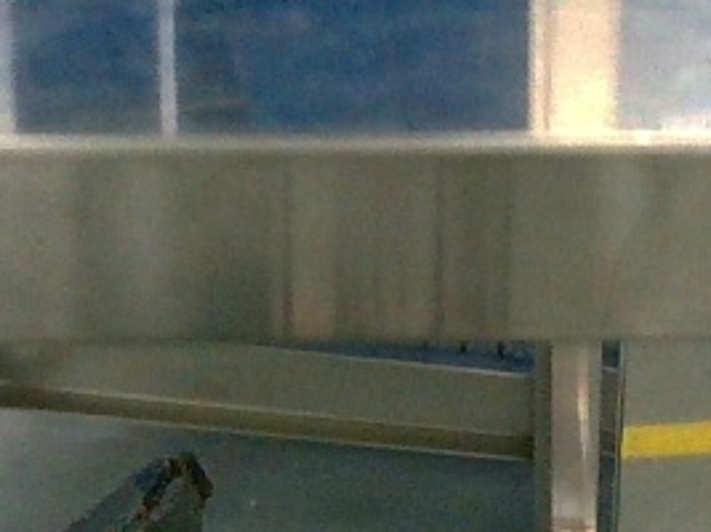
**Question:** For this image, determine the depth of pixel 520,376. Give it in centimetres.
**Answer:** Looks like 96.8cm.

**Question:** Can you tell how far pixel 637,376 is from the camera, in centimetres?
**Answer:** I'd say 21.8cm.

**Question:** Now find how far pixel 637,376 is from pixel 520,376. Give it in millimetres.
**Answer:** It comes to 759mm.

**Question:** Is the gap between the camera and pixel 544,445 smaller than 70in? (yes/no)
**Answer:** yes

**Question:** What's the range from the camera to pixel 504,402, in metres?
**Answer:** About 0.978m.

